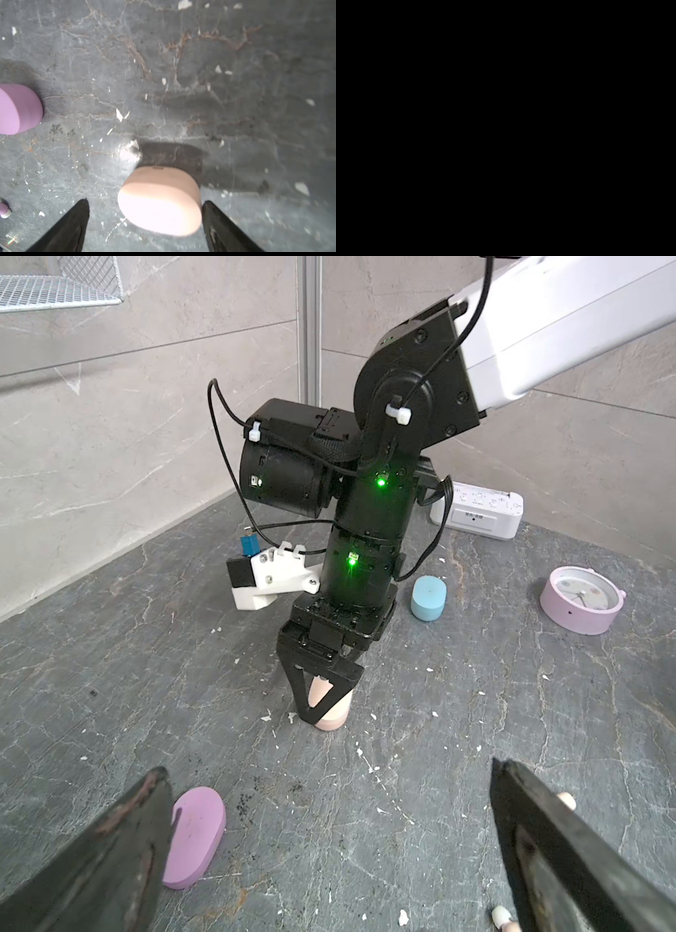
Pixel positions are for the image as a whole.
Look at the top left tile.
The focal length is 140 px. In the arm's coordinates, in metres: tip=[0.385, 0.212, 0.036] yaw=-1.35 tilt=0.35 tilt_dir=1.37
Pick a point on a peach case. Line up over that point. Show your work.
Peach case: at (160, 200)
Where the gripper would land: (148, 206)
Error right in the picture ≈ 0.008 m
Error up in the picture ≈ 0.010 m
Picture right, in the arm's axes = (cos(yaw), sin(yaw)) = (cos(-1.35), sin(-1.35)) = (0.219, -0.976)
Picture up, in the arm's axes = (-sin(yaw), cos(yaw)) = (0.976, 0.219)
Move = error right × picture right + error up × picture up = 0.008 × (0.219, -0.976) + 0.010 × (0.976, 0.219) = (0.012, -0.006) m
Goal = tip + move = (0.385, 0.212) + (0.012, -0.006) = (0.397, 0.206) m
Distance to move = √(0.012² + (-0.006)²) = 0.013 m
Lined up before moving (within 0.02 m)? 0.013 < 0.02, so yes
